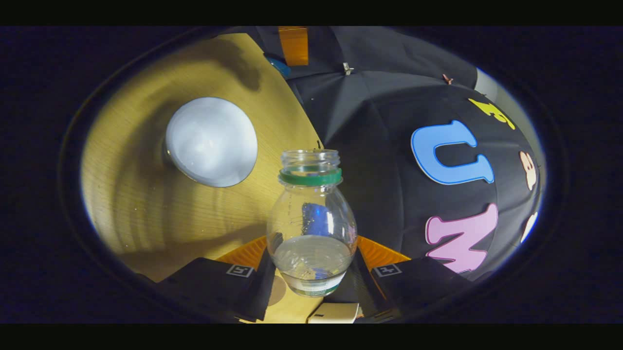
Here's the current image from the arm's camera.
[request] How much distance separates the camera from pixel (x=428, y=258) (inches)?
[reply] 2.8 in from the camera.
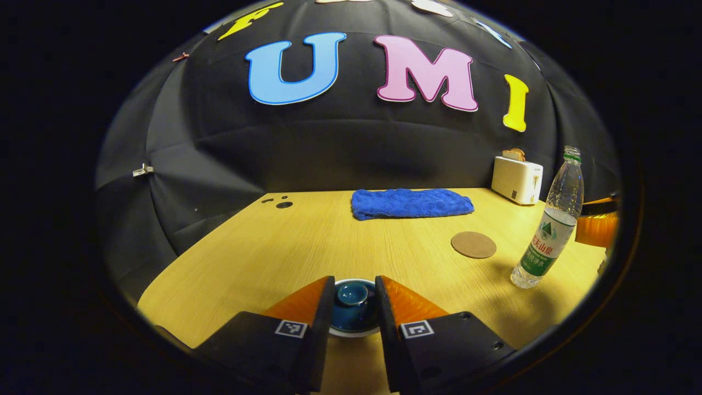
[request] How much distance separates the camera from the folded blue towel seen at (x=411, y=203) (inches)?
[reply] 17.4 in from the camera.
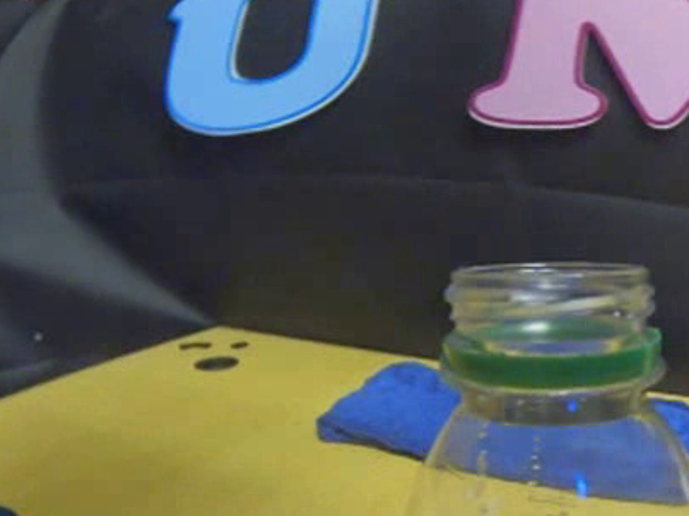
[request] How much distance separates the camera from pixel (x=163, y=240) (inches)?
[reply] 29.1 in from the camera.
